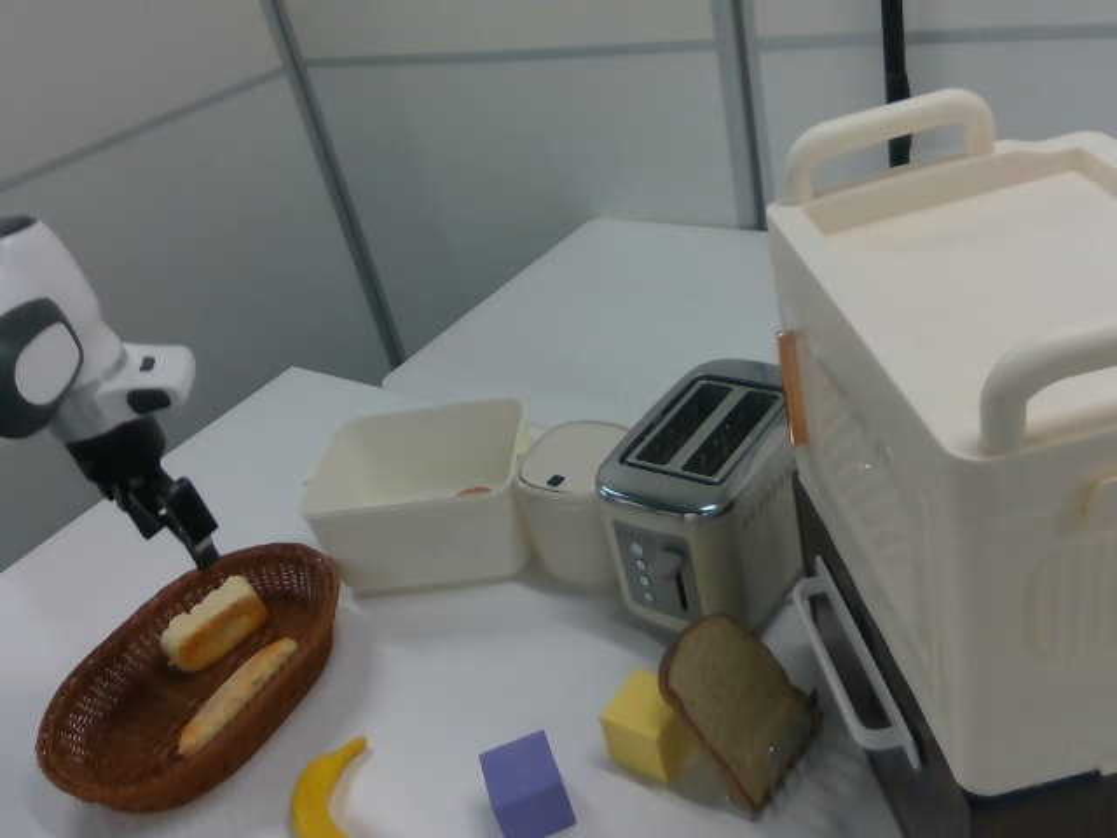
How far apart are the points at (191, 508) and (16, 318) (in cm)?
23.1
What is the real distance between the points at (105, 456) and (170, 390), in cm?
8.8
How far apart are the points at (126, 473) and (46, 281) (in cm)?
18.7
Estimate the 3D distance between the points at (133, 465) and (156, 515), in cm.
5.7
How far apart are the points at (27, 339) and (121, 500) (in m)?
0.255
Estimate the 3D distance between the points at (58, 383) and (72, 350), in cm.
3.1
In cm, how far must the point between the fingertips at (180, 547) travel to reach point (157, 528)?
4.4
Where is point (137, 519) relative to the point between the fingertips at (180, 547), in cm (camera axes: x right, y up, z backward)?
-4.4, 2.6, -0.5
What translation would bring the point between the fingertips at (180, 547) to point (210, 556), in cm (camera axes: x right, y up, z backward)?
4.1, -0.3, 3.8
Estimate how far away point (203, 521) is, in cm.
95.1
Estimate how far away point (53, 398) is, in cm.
78.5
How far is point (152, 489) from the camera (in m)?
0.931
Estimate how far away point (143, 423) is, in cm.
91.6
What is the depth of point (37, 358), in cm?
77.2
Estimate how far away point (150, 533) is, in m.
1.038
